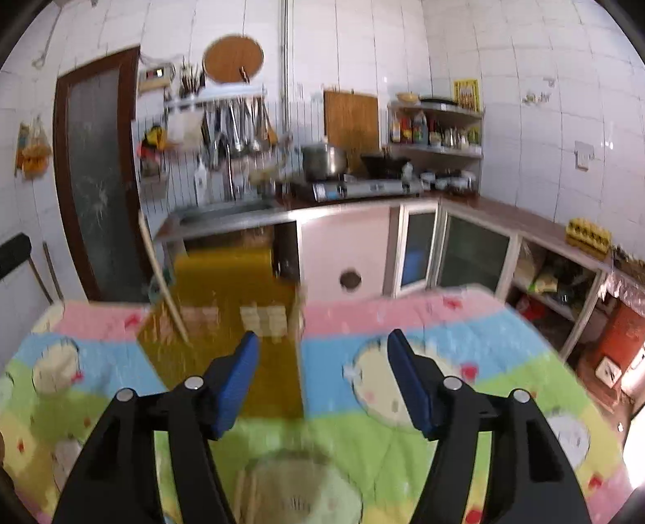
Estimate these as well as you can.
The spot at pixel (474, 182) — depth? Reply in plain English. In camera coordinates, the spot at pixel (474, 182) has a depth of 1.599 meters.
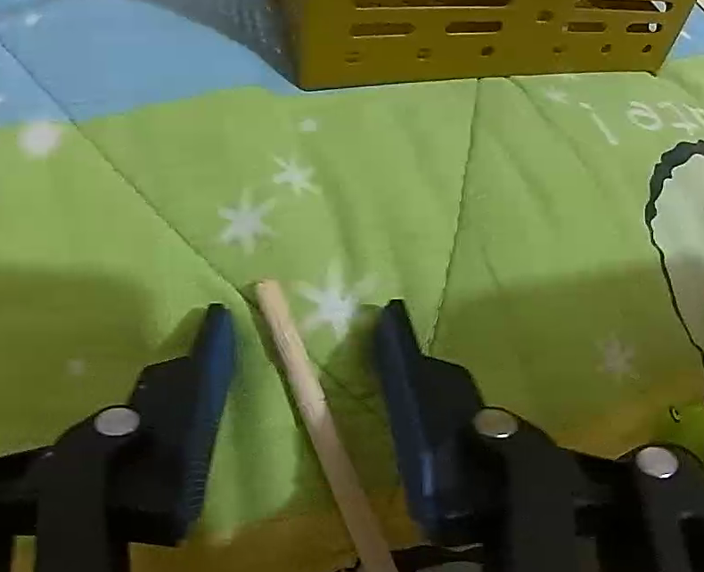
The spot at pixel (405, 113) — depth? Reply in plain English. In camera coordinates, the spot at pixel (405, 113) has a depth of 0.158 meters.
